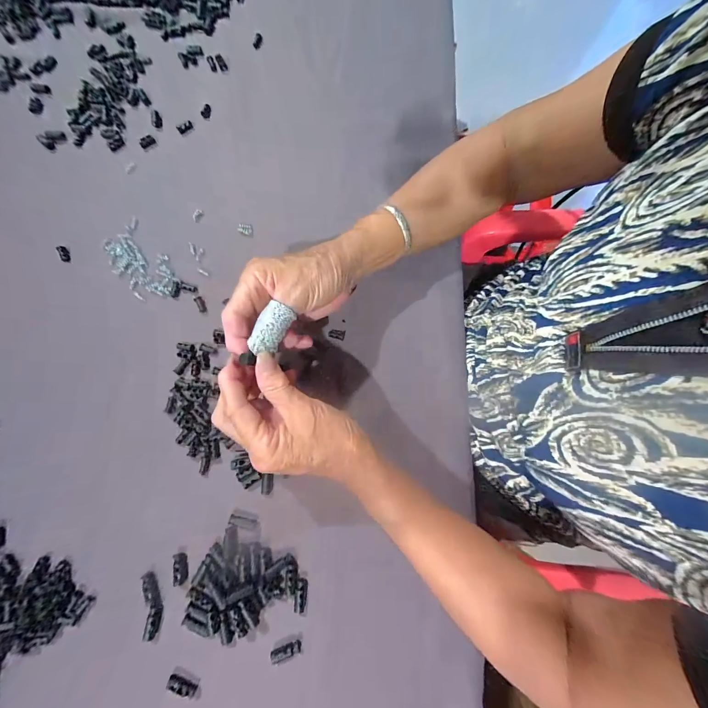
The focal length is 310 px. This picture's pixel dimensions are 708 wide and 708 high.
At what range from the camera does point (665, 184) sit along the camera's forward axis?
0.606 feet

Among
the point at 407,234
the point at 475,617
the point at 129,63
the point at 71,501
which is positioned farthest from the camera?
the point at 71,501

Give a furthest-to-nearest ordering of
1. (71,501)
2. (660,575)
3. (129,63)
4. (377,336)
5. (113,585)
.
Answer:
(71,501), (113,585), (129,63), (377,336), (660,575)

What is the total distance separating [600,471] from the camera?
0.631 feet

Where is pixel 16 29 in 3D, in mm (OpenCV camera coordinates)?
(-435, -419, 401)

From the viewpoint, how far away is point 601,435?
190 mm

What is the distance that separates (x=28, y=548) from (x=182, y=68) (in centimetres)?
70.1

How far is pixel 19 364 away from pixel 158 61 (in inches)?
21.11

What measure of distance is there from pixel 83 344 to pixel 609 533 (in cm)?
79.7

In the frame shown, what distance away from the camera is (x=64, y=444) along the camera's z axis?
55.1cm

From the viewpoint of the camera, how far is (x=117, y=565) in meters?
0.470

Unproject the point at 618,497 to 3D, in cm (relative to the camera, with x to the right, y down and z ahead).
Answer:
(15.9, 8.6, 18.7)

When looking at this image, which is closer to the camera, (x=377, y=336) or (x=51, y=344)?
(x=377, y=336)

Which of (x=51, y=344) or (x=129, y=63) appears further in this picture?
(x=51, y=344)

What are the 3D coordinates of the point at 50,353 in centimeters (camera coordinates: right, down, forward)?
(-55.4, -0.1, 56.8)

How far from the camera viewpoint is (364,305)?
12.72 inches

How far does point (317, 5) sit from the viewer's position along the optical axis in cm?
65.3

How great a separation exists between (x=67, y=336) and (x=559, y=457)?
0.776 metres

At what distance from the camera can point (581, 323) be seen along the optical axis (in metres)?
0.215

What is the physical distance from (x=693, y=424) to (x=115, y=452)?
0.758 metres

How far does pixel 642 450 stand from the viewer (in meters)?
0.170

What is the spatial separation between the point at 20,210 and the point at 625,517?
2.593 feet

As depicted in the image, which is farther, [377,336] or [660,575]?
[377,336]
